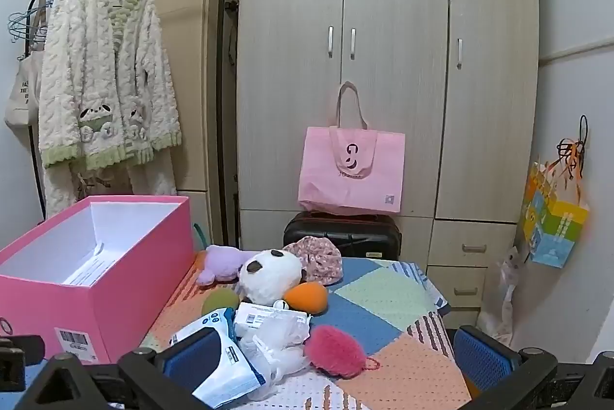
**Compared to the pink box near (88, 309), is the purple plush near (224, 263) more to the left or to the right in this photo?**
right

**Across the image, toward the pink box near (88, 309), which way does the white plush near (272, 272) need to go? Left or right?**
left

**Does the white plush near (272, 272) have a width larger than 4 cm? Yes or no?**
yes

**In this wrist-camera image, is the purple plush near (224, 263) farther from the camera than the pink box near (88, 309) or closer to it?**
farther

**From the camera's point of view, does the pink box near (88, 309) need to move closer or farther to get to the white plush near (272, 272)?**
farther

